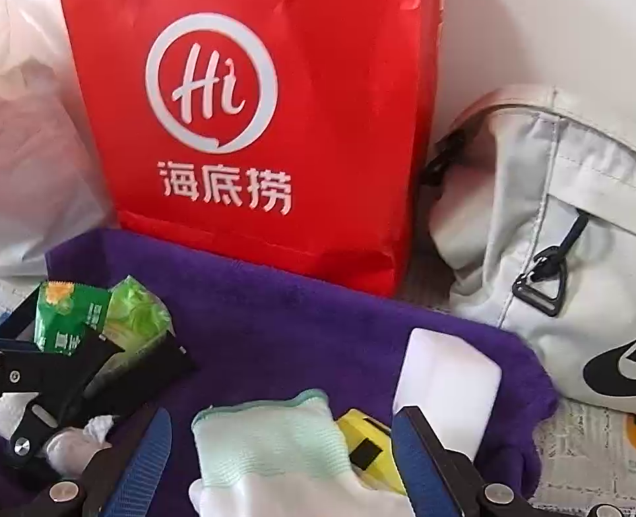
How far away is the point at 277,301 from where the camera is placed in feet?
0.857

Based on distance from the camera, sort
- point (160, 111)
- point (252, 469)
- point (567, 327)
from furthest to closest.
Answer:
point (160, 111)
point (567, 327)
point (252, 469)

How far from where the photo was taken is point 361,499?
5.34 inches

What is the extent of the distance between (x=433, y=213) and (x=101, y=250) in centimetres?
25.1

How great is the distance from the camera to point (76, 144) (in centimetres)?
29.4

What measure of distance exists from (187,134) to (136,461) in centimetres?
20.0

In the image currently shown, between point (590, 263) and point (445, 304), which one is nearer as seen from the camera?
point (590, 263)

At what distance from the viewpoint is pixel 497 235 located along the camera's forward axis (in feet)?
0.740

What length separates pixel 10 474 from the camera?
0.156 metres

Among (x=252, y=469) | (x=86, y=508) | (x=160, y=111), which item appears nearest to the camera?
(x=86, y=508)

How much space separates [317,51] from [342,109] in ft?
0.108

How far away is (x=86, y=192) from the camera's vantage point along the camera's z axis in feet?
0.990

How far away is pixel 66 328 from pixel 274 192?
151 millimetres

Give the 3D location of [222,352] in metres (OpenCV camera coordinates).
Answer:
(-0.060, 0.059, 0.246)

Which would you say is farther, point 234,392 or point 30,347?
point 234,392

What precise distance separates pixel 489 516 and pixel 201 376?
20.0cm

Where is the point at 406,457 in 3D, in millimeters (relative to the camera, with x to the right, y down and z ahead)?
(25, 53, 99)

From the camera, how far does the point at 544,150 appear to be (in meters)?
0.192

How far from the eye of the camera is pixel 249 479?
0.126 metres

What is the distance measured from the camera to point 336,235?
243mm

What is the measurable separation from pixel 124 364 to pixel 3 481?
0.105 meters

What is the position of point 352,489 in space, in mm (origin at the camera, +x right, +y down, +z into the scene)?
(15, 89, 139)

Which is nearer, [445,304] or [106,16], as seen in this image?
[106,16]
